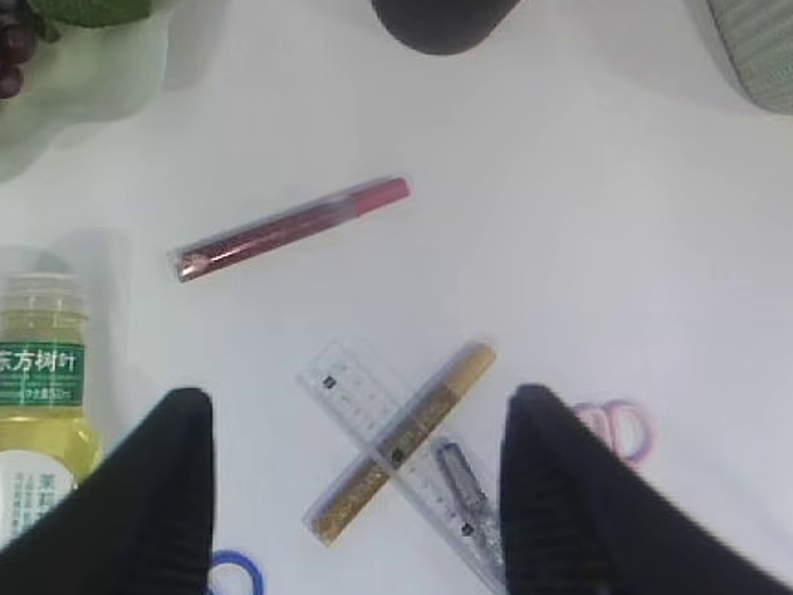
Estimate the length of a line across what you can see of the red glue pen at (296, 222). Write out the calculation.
Real size ≈ 13.3 cm
Endpoints: (174, 268), (407, 181)
Size in pixels = √((407 − 174)² + (268 − 181)²) = 249 px
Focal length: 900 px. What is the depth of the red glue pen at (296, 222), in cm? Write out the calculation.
Depth = focal length × real size / size in pixels = 900 × 13.3 / 249 = 48.1 cm
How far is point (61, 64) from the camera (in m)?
0.46
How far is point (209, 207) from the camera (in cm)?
47.0
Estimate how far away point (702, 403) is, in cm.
51.1
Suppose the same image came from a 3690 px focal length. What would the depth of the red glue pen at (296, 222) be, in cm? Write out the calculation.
Depth = focal length × real size / size in pixels = 3690 × 13.3 / 249 = 197.1 cm
